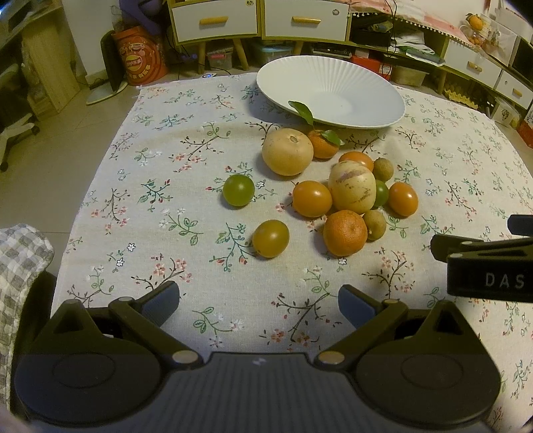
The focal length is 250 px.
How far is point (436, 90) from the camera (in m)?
0.997
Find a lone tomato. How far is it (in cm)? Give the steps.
Location: (269, 239)
Edges: (256, 253), (285, 224)
Size in the image = √((285 - 256)² + (253 - 224)²) = 41 px
True size ≈ 3.3 cm
Distance = focal length · true size / size in the image = 250 · 3.3 / 41 = 20.1 cm
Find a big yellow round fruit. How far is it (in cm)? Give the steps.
Location: (286, 151)
Edges: (263, 143), (311, 161)
Size in the image = √((311 - 263)² + (161 - 143)²) = 51 px
True size ≈ 5.1 cm
Distance = focal length · true size / size in the image = 250 · 5.1 / 51 = 25.0 cm
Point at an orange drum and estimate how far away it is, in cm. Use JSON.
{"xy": [139, 55], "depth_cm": 90.7}
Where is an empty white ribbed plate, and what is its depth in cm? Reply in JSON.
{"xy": [352, 80], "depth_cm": 33.1}
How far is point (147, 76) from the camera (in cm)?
102.4
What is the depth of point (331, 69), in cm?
33.8
